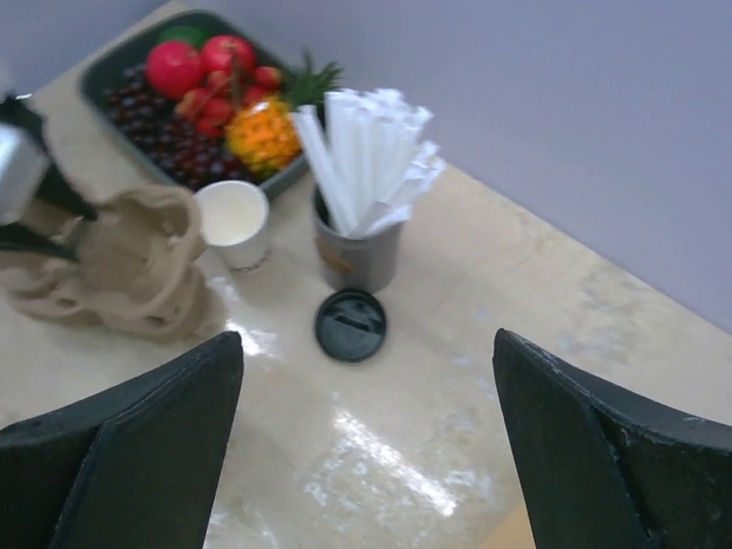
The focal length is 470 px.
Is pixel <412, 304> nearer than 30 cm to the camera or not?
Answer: No.
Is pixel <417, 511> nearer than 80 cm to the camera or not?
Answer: Yes.
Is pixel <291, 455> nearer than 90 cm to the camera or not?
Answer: Yes.
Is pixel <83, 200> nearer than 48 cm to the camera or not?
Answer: Yes.
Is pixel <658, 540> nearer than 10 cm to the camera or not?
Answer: Yes.
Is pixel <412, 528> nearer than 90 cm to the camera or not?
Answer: Yes.
